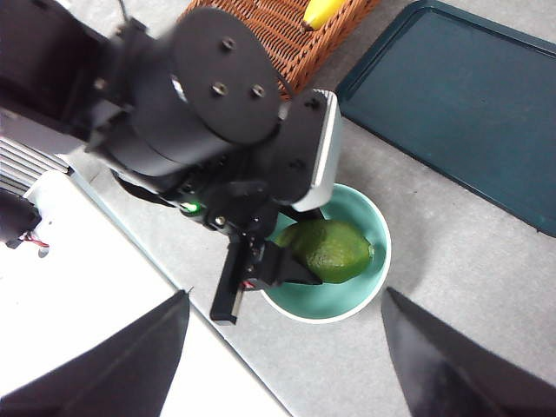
The approach depth from the fingertips to the bowl at (365, 287) is about 17.3cm.
The distance from the camera to the avocado at (330, 250) is 30.1cm.
To face the tray at (460, 104) head-on, the hand should translate 17.2cm right and 2.6cm up.
The left/right gap between the gripper fingers and the avocado at (330, 250) measures 3.5cm right.
The fingertips would draw even with the tray at (460, 104) after a forward move of 29.1cm.
